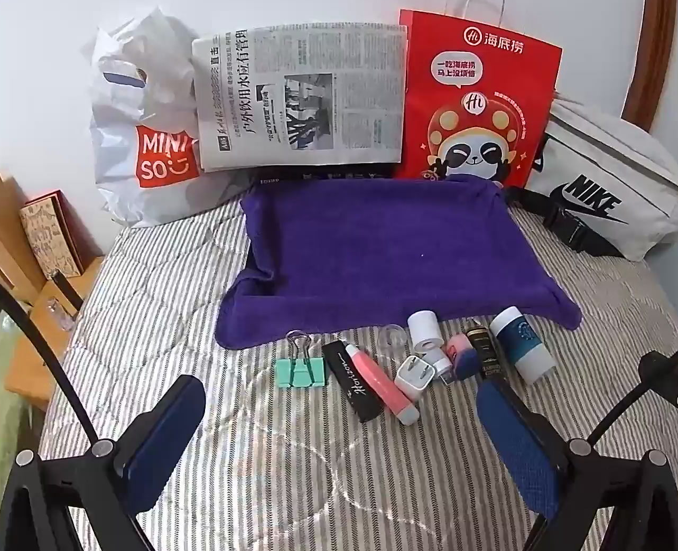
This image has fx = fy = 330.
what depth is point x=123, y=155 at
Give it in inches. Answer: Around 13.5 inches.
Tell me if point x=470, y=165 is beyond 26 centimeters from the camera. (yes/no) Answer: Yes.
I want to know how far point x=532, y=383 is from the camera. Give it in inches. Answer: Estimated at 9.9 inches.
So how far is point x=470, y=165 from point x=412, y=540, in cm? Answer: Roughly 46.8 centimeters.
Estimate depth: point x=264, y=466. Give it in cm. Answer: Around 22.2 centimeters.
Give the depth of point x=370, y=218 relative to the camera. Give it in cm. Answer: It's 42.5 centimeters away.
